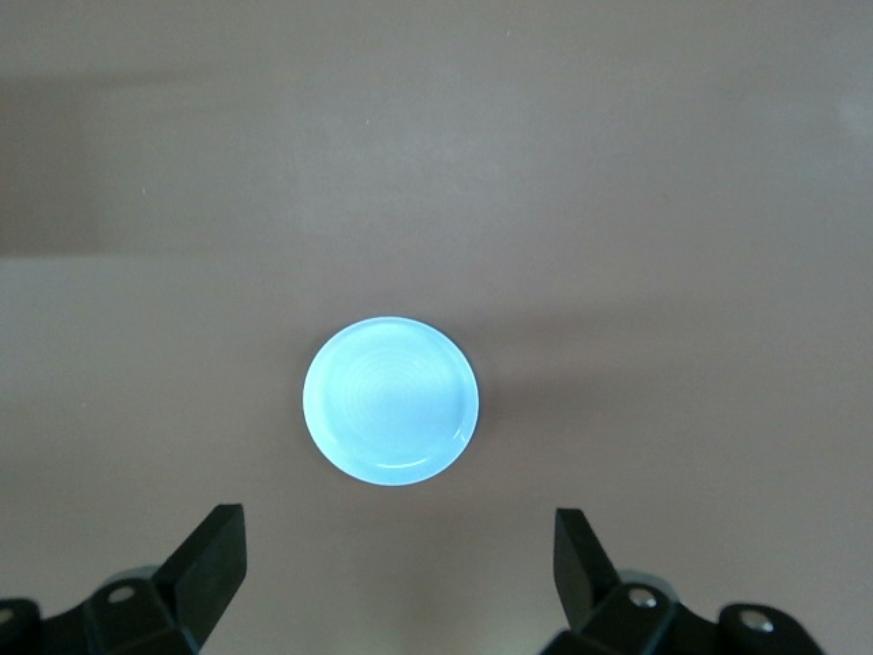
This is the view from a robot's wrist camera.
how far sideways is the plate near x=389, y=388 from the tool tip
Give it in centimeters.
Left: 4.0 centimetres.
would 25 centimetres of forward travel leave the gripper short of the plate
Return a boolean.
True
